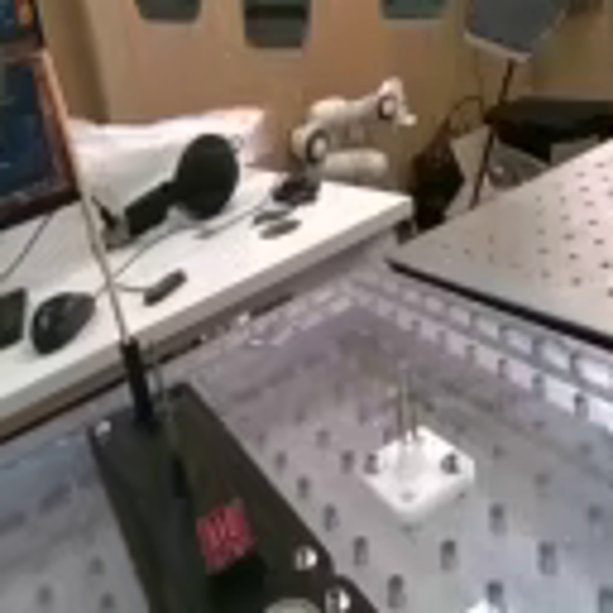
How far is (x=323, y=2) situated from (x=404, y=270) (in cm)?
249.2

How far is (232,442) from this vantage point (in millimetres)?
347

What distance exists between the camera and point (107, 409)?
434 millimetres

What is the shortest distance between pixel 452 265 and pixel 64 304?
481 millimetres

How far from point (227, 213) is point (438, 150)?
2319 millimetres

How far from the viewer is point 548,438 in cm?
30.3

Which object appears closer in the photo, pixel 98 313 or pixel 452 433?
pixel 452 433

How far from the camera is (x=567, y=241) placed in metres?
0.477

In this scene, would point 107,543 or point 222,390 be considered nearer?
point 107,543

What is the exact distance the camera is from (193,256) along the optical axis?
0.914 m

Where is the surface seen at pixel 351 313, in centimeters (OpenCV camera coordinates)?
(3.1, 0.3, 46.5)

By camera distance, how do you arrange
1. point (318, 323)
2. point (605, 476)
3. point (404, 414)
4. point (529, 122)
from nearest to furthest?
point (605, 476), point (404, 414), point (318, 323), point (529, 122)

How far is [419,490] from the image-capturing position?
28.2 centimetres

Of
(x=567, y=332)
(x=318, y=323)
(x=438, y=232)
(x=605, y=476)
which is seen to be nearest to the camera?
(x=605, y=476)

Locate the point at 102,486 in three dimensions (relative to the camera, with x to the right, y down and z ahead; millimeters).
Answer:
(-112, 75, 355)

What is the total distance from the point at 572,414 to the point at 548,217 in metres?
0.234

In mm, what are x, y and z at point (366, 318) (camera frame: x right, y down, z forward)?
(39, 6, 453)

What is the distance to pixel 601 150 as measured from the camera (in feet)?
2.057

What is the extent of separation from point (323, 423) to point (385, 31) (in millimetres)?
2860

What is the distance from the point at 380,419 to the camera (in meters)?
0.346

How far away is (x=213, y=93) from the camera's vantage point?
2.592 metres

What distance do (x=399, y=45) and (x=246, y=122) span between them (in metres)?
2.015

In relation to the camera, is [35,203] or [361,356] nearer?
[361,356]
